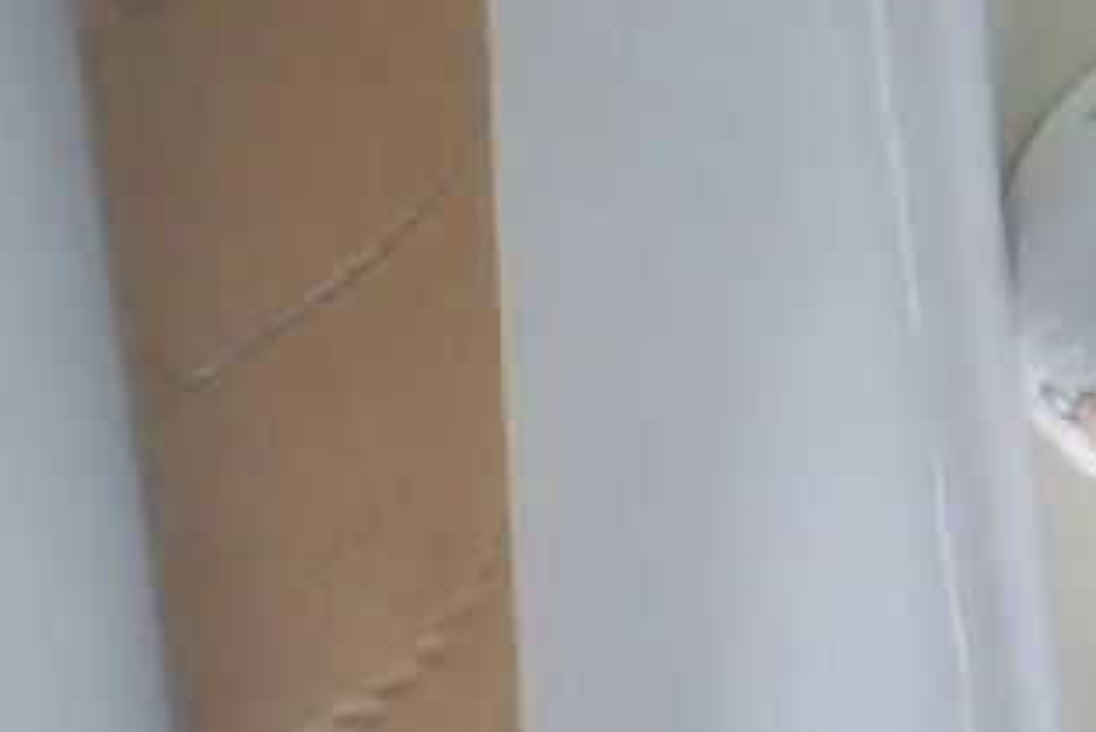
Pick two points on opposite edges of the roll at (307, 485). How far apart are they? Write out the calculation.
Physical size ≈ 4.6 cm
Endpoints: (147, 505), (505, 462)
Apparent size = √((505 − 147)² + (505 − 462)²) = 361 px
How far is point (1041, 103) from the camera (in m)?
0.28
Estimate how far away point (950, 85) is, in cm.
26.4
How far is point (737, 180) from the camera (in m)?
0.26
